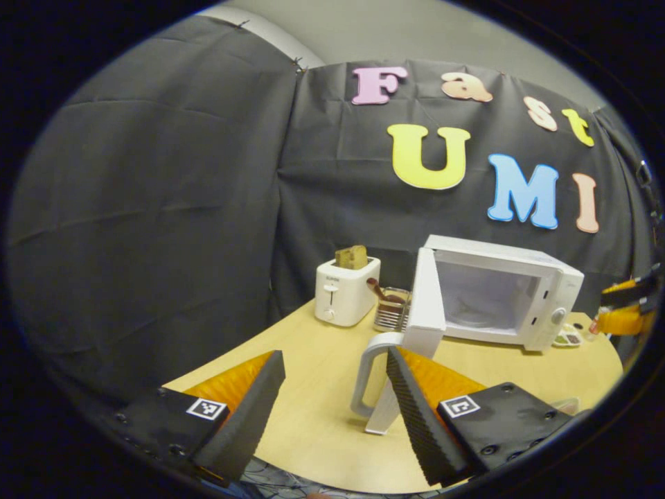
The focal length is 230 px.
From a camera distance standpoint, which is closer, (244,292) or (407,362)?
(407,362)

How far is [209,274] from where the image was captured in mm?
691

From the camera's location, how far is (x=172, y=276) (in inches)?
22.01

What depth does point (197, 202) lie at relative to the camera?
61.3cm

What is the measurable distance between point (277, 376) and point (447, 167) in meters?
0.95

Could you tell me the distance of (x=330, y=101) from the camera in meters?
0.88

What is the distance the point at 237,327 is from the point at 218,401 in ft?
2.88

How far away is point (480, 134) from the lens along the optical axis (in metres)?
0.68

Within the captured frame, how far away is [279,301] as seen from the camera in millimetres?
1065

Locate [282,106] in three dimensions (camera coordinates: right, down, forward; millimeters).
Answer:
(-245, -796, 851)

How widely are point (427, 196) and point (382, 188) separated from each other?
18.7 cm

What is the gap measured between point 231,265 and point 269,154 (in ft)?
1.83

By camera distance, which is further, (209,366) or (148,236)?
(148,236)

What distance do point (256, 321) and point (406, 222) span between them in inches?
32.22

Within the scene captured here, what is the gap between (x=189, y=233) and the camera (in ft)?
1.98

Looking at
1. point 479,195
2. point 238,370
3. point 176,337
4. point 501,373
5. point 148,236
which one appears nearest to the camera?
point 238,370

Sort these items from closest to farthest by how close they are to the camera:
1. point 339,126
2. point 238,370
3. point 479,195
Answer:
point 238,370
point 479,195
point 339,126

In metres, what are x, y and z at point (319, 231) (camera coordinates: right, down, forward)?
(-0.057, -0.092, 0.974)

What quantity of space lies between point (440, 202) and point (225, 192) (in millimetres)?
828

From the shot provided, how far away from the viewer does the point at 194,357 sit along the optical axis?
0.62m

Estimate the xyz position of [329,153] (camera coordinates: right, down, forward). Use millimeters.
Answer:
(-16, -488, 907)

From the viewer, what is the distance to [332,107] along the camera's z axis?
885 millimetres
